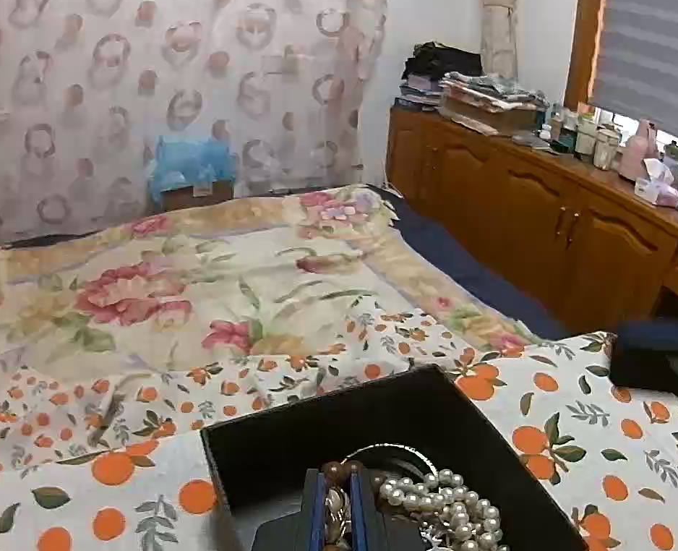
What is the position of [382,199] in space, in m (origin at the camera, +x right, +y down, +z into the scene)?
(0.139, -0.250, 1.429)

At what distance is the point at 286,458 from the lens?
20.6cm

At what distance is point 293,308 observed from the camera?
0.882 metres

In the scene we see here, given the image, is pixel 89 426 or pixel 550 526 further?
pixel 89 426

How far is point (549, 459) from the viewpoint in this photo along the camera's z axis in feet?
0.805

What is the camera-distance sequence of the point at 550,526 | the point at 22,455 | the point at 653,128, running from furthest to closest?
1. the point at 653,128
2. the point at 22,455
3. the point at 550,526

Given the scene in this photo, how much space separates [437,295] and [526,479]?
2.653ft

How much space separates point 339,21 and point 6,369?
1863 millimetres

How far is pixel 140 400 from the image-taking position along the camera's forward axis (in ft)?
1.893

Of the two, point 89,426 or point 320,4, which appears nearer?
point 89,426

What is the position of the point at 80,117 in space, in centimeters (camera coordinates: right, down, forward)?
(-104.9, -71.7, 155.5)

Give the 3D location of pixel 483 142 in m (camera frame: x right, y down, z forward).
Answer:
(0.564, -0.552, 1.661)

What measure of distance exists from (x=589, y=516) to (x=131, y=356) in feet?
2.411

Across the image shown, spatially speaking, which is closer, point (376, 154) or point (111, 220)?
point (111, 220)

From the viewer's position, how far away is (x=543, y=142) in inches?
61.93

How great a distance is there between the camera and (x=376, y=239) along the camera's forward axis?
1.218 m

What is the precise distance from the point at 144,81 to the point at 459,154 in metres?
1.349

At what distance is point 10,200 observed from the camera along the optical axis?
1.528 metres

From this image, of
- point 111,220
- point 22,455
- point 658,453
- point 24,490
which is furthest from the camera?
point 111,220

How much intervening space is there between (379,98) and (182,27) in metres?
1.007

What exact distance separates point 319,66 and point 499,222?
3.451 feet

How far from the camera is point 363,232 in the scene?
4.111 ft

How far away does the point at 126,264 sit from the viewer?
1037 millimetres
